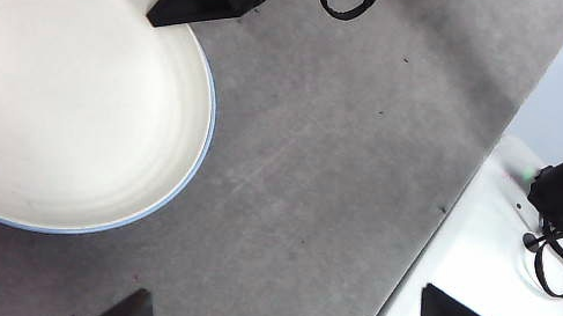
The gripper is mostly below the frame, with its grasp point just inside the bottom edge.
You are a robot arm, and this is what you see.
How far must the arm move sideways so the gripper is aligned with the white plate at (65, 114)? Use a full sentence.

Compared with the fingertips, the white plate at (65, 114) sits off to the side by 14.1 cm left.

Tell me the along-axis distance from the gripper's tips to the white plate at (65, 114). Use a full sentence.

Projected onto the approach axis, the distance from the fingertips to the white plate at (65, 114) comes to 21.9 cm.

